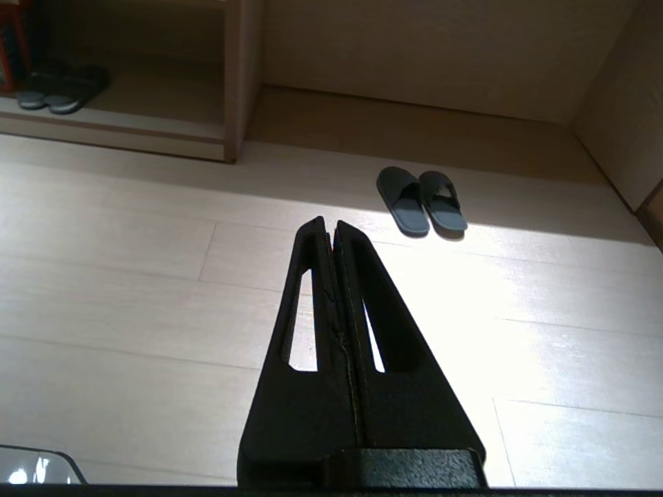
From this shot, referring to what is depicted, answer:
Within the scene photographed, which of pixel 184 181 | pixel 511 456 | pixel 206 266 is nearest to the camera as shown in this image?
pixel 511 456

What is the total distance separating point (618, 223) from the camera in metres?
1.32

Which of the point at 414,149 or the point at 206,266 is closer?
the point at 206,266

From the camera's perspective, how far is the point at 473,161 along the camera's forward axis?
4.768 ft

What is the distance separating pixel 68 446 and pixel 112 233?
1.639ft

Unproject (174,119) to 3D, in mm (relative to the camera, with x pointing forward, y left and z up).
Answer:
(1233, 452, 370)

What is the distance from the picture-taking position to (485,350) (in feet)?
3.05

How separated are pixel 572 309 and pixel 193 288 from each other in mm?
851

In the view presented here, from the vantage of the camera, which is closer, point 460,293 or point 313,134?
point 460,293

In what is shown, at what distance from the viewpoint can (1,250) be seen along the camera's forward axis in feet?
2.96

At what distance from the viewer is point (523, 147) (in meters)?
1.56

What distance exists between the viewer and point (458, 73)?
5.245 ft

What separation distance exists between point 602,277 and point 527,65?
823 mm

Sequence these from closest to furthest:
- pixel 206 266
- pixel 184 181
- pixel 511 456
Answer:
1. pixel 511 456
2. pixel 206 266
3. pixel 184 181

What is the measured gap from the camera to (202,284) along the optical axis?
932mm

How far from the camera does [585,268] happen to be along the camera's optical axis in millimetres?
1162

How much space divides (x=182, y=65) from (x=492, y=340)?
1.29m

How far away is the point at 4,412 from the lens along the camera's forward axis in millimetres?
671

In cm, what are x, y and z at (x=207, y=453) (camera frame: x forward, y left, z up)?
(68.8, 19.8, -32.5)

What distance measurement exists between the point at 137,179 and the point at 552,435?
1095mm

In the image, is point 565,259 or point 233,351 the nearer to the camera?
point 233,351

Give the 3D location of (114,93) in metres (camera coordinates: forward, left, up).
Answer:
(1.290, 0.661, 0.472)

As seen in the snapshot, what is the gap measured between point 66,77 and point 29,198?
1.464ft
